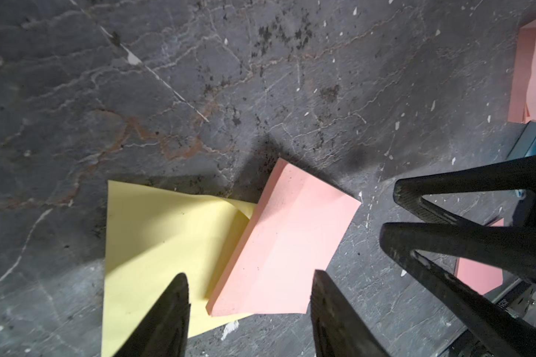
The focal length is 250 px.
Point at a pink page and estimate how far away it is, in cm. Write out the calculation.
Position in the image: (304, 213)
Opposite edges: (252, 313), (320, 180)
Size in the image = √((320 - 252)² + (313 - 180)²) = 149 px
True size ≈ 7.5 cm
Depth = focal length · true size / size in the image = 250 · 7.5 / 149 = 12.6 cm
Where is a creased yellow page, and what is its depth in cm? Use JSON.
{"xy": [171, 233], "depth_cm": 10.8}
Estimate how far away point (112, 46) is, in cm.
8.5
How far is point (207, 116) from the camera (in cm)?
10.5
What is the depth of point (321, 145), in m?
0.135
